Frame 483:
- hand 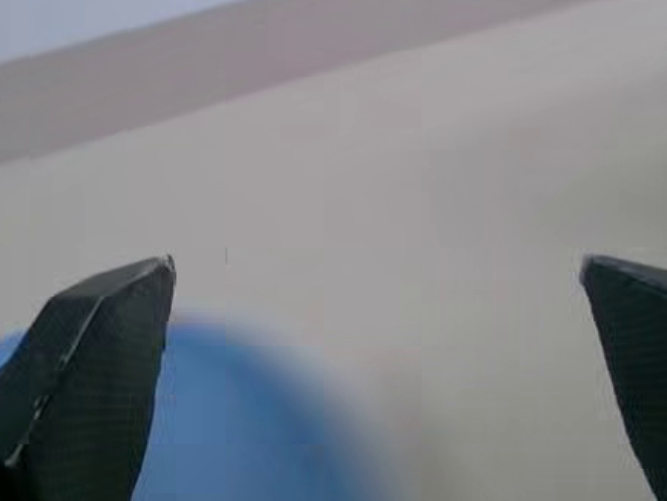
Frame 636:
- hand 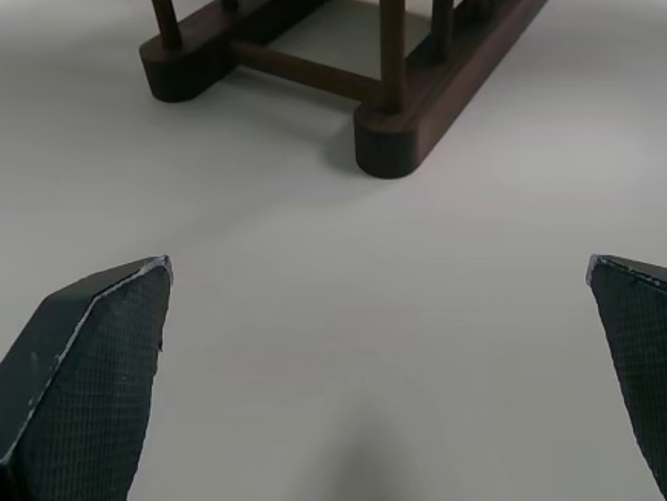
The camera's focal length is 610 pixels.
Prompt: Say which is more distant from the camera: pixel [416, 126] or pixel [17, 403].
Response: Pixel [416, 126]

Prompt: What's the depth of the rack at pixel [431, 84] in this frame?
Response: 8.2 inches

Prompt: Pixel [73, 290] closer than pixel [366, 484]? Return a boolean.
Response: True

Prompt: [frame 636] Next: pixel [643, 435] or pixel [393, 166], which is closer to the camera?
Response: Pixel [643, 435]

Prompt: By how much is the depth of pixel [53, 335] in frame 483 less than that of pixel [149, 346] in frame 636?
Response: 0.9 inches

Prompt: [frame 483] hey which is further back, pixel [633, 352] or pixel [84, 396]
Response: Pixel [633, 352]

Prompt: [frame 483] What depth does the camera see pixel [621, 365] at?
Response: 3.6 inches

